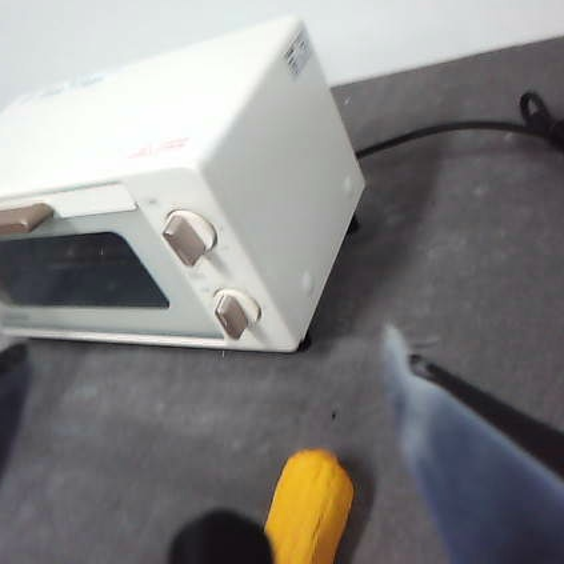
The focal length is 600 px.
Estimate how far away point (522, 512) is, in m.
0.087
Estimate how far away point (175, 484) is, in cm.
43.9
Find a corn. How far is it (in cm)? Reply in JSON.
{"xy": [314, 496], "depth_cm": 35.4}
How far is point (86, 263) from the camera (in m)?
0.480
